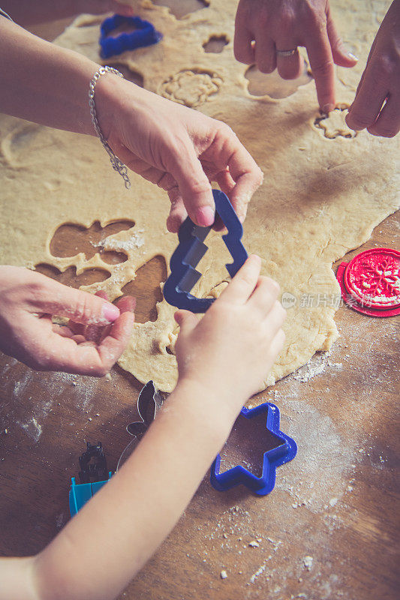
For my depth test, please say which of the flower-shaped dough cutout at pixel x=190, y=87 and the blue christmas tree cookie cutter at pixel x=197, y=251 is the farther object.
the flower-shaped dough cutout

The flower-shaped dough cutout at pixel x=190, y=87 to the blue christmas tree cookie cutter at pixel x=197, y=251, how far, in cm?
23.9 centimeters

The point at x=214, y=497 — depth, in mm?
353 millimeters

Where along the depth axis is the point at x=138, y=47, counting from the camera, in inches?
22.0 inches

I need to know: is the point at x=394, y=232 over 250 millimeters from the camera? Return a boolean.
true

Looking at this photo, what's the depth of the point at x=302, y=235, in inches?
16.9 inches

